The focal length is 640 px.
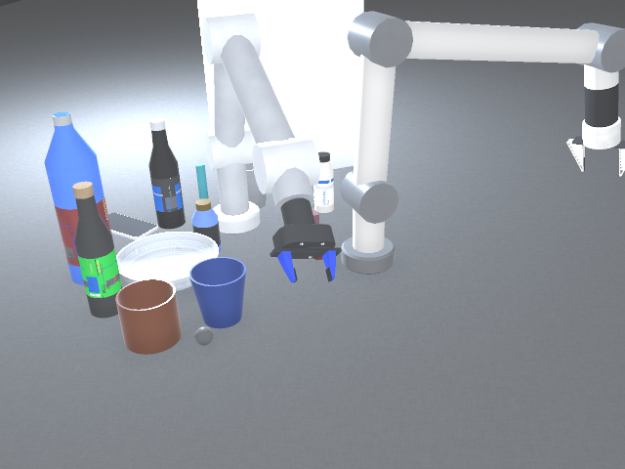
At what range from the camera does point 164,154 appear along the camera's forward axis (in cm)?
129.7

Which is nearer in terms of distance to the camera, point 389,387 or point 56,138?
point 389,387

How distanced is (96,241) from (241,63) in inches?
14.68

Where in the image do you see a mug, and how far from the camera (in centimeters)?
[150,322], 95.5 centimeters

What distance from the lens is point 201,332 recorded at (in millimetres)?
981

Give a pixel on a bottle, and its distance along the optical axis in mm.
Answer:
(324, 186), 1381 mm

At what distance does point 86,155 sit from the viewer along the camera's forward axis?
1.077 metres

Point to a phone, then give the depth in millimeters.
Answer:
[130,227], 1357 millimeters

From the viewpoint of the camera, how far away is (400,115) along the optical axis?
201.9 cm

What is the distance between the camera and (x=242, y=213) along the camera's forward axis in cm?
133.5

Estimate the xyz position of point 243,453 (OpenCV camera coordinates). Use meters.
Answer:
(-0.086, 0.274, 0.798)

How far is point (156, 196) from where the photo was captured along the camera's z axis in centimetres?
133.4

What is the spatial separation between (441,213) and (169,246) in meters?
0.581

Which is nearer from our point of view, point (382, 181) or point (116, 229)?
point (382, 181)

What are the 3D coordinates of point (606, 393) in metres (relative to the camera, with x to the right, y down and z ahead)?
(0.396, 0.214, 0.885)

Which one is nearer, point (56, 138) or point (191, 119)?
point (56, 138)

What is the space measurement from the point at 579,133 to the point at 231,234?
106.7 cm

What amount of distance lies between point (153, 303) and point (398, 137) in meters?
1.022

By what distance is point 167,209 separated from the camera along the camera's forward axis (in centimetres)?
134.1

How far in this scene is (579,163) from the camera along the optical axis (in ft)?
4.453

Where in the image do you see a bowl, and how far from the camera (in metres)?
(165, 257), 1.226 metres
